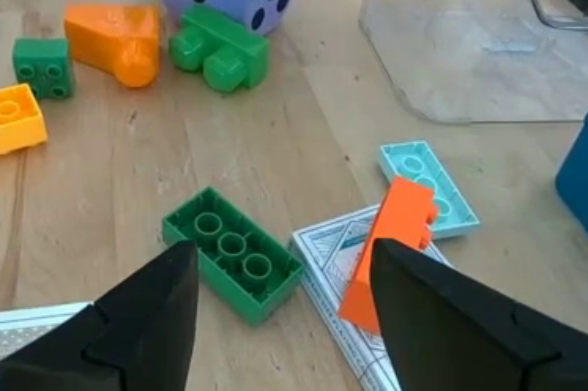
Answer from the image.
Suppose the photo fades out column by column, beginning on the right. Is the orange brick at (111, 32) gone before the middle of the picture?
No.
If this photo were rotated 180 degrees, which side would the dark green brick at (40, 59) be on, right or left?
Right.
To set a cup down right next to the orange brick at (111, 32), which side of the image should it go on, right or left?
Left.
